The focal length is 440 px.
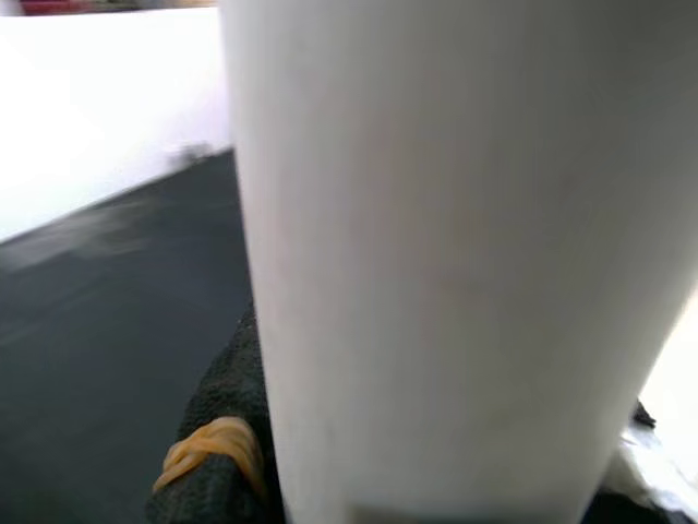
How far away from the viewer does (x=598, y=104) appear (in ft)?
0.146

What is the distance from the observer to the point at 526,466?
0.206ft

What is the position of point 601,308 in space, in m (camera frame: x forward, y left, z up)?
(0.052, -0.029, -0.006)

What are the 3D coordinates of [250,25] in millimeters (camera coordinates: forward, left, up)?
(49, 11, 25)

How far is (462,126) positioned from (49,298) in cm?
39.5

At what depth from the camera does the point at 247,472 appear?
6.6cm

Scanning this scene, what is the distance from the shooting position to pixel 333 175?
50 mm

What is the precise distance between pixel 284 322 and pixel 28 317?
35.5 centimetres

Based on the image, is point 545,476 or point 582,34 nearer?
point 582,34

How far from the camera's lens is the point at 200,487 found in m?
0.062

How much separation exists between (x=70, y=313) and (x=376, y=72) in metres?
0.363

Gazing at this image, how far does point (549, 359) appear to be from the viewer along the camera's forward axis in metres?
0.054

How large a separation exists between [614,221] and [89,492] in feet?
0.832

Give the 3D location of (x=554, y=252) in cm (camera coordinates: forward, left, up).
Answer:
(4.9, -2.2, 0.0)

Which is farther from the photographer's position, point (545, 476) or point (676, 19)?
point (545, 476)

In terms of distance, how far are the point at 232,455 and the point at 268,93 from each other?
51 mm

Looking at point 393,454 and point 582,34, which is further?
point 393,454

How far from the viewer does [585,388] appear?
0.057m

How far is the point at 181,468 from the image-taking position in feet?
0.207

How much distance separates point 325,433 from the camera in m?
0.064
